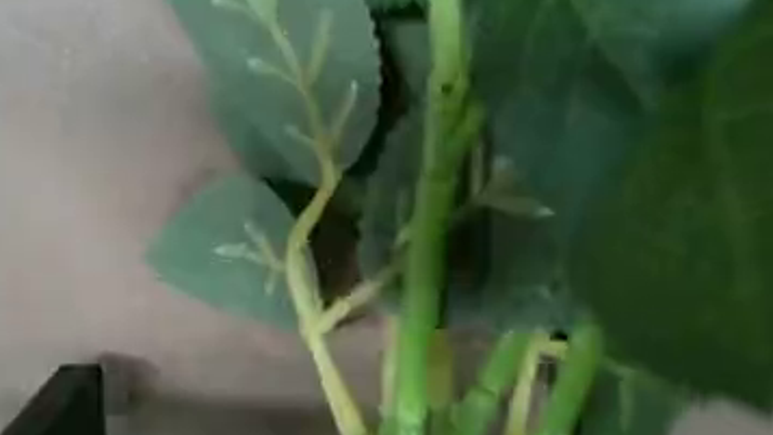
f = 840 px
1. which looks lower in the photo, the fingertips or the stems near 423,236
the fingertips
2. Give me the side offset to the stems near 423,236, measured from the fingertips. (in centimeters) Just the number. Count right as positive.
1.6
